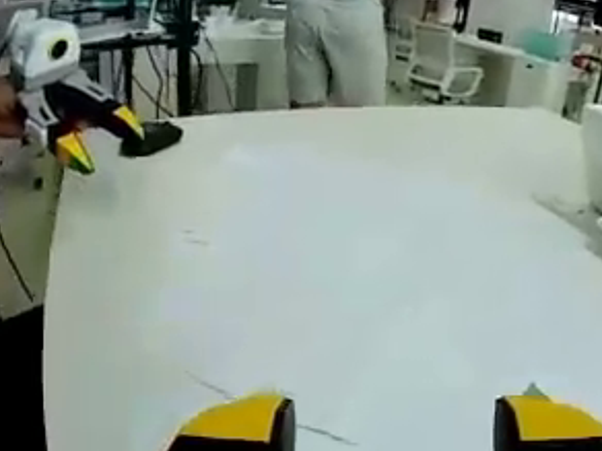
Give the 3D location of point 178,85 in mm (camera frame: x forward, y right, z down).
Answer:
(1020, -318, -340)

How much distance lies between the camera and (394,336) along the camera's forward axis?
29.6 cm

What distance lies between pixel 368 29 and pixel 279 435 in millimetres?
1467

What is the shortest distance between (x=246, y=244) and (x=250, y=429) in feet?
1.000

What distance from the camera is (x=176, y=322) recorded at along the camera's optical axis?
0.988ft

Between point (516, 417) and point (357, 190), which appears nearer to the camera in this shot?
point (516, 417)

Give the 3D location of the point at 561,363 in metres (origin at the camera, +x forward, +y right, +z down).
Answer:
(0.263, 0.184, 0.105)

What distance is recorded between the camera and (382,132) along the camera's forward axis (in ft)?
2.357

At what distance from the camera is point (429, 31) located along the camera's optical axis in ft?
10.925

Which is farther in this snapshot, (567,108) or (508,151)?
(567,108)

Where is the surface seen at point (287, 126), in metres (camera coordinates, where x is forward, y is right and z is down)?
(0.710, -0.025, -0.163)

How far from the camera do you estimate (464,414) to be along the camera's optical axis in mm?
232

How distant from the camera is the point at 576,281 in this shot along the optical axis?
1.157ft

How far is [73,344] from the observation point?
26.9 centimetres

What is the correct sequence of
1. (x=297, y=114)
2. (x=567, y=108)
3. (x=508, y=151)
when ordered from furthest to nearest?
(x=567, y=108)
(x=297, y=114)
(x=508, y=151)

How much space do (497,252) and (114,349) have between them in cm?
35.2

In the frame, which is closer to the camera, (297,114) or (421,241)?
(421,241)

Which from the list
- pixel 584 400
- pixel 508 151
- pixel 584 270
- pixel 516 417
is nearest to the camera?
pixel 516 417

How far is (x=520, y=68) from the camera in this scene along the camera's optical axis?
3.225 m

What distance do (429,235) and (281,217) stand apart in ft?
0.498

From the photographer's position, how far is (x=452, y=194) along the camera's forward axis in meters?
0.512

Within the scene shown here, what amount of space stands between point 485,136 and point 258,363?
66.0 centimetres

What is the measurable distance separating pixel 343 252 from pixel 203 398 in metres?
0.196
